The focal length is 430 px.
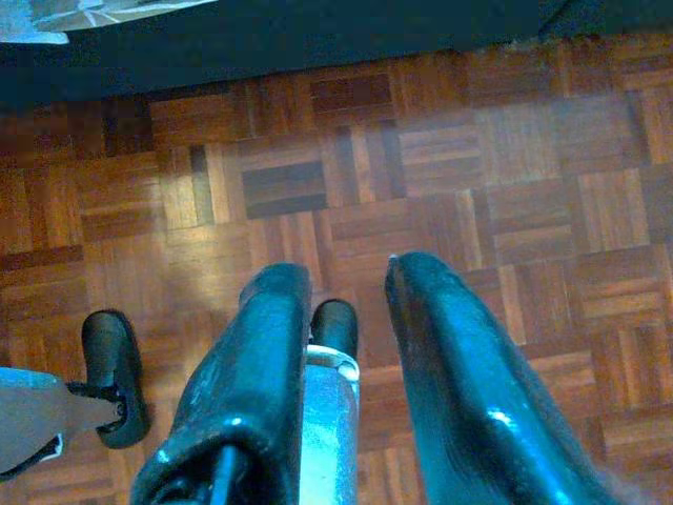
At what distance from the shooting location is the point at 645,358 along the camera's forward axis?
69.5 cm

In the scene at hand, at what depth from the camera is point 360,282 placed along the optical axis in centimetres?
68.4

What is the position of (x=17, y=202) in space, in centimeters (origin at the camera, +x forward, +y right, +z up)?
(66.3, -50.0, 7.2)

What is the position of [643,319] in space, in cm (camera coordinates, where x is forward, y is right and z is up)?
(69.8, 51.9, -12.0)

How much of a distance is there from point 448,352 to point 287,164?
25.34 inches

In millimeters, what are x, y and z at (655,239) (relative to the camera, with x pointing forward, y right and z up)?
(704, 545, 14)

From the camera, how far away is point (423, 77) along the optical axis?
27.12 inches

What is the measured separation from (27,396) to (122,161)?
16.21 inches

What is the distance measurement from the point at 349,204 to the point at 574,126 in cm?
40.6

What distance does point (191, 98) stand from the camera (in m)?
0.674

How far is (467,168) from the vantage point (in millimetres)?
698

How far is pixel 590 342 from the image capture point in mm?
696

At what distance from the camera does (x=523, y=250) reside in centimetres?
69.7

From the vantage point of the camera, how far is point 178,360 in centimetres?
67.1

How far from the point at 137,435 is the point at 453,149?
664mm

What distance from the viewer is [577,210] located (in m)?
0.701

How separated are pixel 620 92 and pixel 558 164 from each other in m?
0.166

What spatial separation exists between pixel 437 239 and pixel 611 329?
1.082ft
